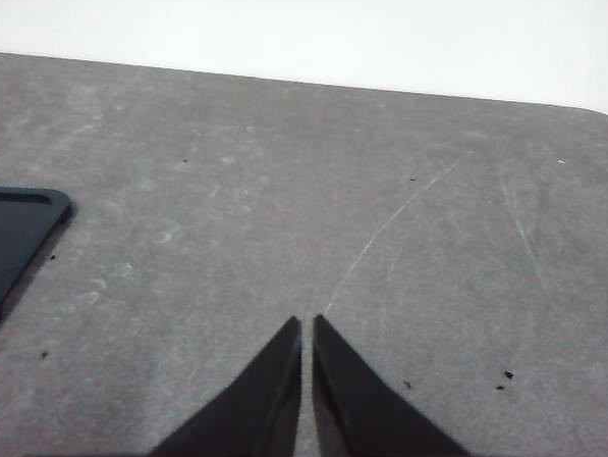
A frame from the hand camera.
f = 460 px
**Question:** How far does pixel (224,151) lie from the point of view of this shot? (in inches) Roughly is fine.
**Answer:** 18 in

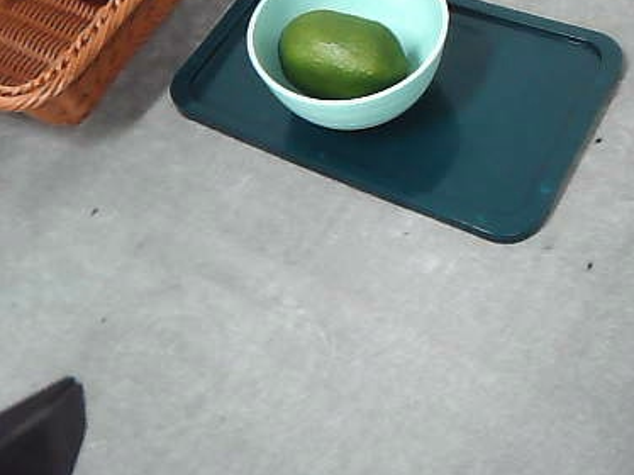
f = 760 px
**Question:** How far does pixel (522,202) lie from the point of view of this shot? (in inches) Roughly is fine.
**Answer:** 17 in

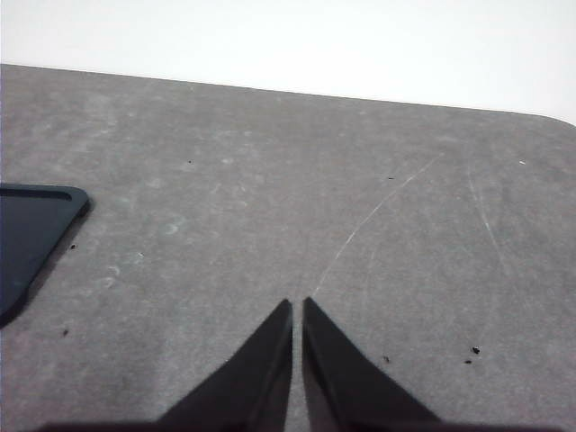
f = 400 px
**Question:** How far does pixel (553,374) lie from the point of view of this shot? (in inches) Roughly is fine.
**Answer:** 10 in

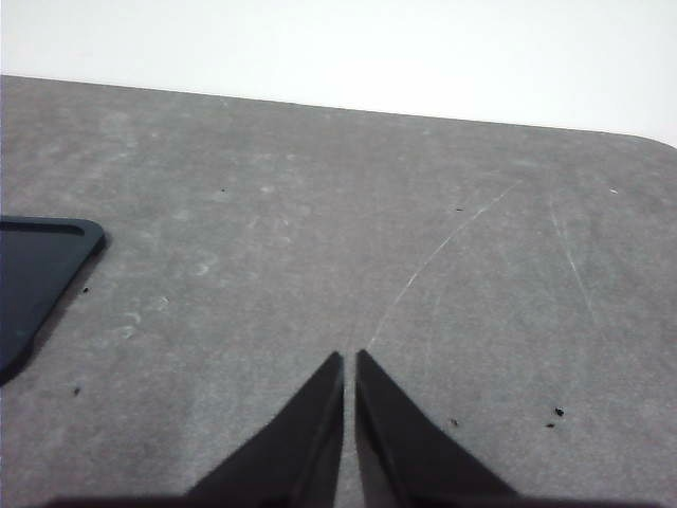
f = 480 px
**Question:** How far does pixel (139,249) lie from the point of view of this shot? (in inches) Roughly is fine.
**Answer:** 14 in

